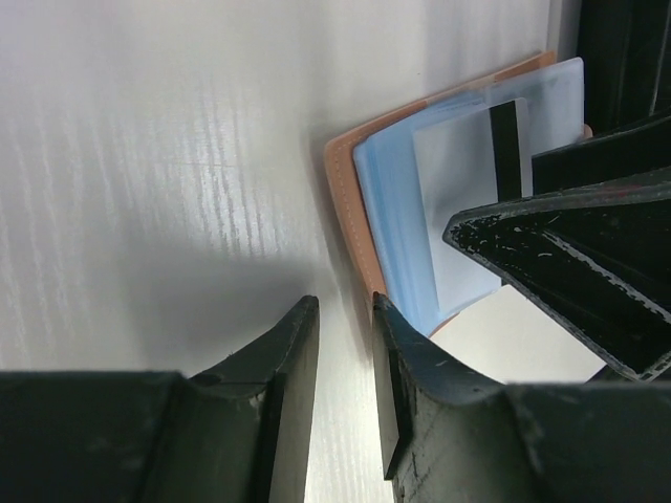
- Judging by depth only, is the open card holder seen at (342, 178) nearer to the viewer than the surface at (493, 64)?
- Yep.
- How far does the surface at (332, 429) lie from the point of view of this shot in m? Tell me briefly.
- In camera coordinates, the surface at (332, 429) has a depth of 0.172 m.
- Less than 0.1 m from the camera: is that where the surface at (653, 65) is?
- Nope.
